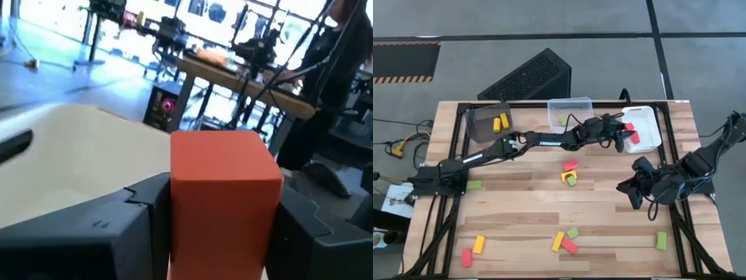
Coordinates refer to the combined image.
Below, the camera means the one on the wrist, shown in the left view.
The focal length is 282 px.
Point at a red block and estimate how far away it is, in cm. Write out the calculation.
Pixel: (223, 199)
Edges: (171, 210), (275, 213)
Apparent size = sqrt((275 - 171)**2 + (213 - 210)**2) = 104 px
Physical size ~ 3.0 cm
Distance from the camera = focal length * physical size / apparent size = 282 * 3.0 / 104 = 8.1 cm
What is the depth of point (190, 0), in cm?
397.8
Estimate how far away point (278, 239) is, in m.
0.079
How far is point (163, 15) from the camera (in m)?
3.967
